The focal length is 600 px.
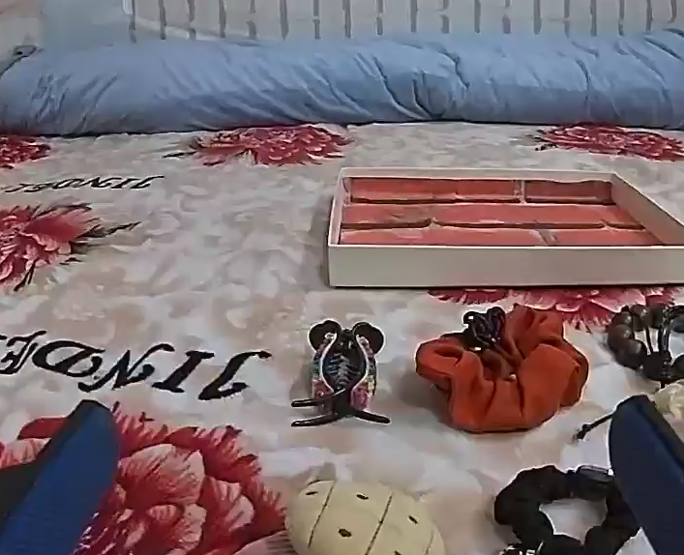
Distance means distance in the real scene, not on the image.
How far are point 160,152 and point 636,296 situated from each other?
76.9 centimetres

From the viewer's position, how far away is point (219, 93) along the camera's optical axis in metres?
1.054

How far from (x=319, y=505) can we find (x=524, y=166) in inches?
26.04

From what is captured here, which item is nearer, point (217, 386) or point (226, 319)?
point (217, 386)

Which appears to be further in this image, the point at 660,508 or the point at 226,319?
the point at 226,319

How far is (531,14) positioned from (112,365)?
1.378 metres

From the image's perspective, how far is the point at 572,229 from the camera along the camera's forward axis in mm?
576

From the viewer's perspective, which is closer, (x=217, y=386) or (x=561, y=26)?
(x=217, y=386)

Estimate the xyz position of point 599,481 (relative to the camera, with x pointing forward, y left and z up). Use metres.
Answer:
(0.241, -0.115, -0.094)

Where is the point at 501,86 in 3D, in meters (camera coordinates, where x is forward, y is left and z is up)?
(1.032, -0.293, 0.349)

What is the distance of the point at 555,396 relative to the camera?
30.2 cm

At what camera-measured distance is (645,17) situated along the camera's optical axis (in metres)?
1.338

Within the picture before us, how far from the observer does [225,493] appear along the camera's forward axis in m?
0.269

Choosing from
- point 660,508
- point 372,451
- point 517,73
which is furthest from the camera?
point 517,73

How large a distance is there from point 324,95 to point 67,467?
1.025 meters

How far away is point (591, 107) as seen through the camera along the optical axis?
1.020 metres

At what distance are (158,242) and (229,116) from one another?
0.554 meters

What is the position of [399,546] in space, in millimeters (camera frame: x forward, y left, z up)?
(201, -20, -98)

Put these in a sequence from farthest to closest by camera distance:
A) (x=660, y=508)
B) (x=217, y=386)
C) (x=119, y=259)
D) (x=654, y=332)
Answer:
(x=119, y=259) → (x=654, y=332) → (x=217, y=386) → (x=660, y=508)

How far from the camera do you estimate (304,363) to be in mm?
382

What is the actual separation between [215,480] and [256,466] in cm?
2.3

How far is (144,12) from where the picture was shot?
139.3 centimetres

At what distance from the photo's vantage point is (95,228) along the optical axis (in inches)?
23.77
